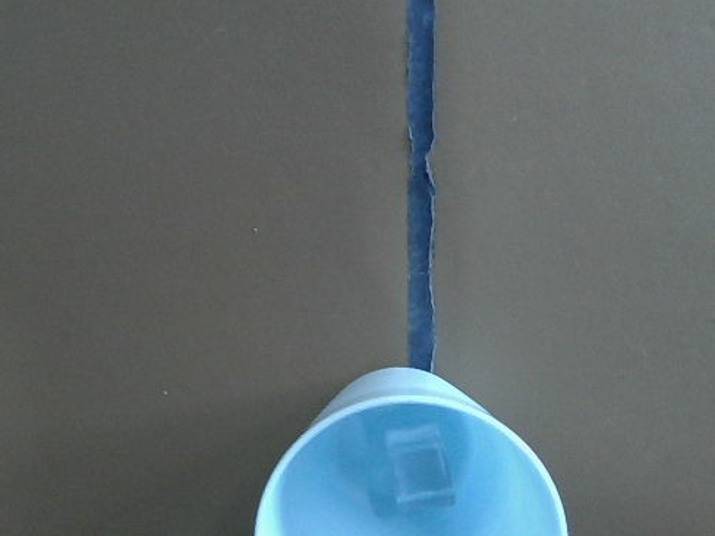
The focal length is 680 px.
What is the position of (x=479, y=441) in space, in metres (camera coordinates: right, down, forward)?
(0.043, 0.061, 0.235)

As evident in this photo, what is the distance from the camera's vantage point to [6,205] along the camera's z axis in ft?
0.806

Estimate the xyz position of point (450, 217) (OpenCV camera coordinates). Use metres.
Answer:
(0.033, -0.018, 0.242)

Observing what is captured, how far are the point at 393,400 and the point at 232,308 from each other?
95mm

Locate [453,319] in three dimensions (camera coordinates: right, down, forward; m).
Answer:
(0.035, 0.019, 0.244)

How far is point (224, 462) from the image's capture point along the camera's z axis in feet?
0.818

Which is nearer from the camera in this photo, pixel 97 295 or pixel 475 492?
pixel 475 492

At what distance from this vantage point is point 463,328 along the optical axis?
0.244 meters

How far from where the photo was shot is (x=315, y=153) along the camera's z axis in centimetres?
24.2

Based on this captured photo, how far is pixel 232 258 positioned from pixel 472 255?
8.6 cm

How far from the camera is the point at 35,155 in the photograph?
0.244 meters

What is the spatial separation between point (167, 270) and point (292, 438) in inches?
3.03

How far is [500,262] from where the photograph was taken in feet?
0.795

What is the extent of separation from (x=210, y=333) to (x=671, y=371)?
0.548 feet

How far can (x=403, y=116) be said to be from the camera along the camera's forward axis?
0.240 metres

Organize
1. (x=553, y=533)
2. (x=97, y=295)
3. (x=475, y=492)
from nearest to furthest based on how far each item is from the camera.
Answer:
(x=553, y=533)
(x=475, y=492)
(x=97, y=295)

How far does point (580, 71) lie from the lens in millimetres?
238

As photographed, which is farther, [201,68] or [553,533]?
[201,68]

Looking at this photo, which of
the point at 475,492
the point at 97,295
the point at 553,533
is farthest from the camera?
the point at 97,295

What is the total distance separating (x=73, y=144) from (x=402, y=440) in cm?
15.9

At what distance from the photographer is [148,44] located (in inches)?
9.48

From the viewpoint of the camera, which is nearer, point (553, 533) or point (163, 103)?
point (553, 533)

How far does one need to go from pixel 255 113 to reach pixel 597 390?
0.516 feet
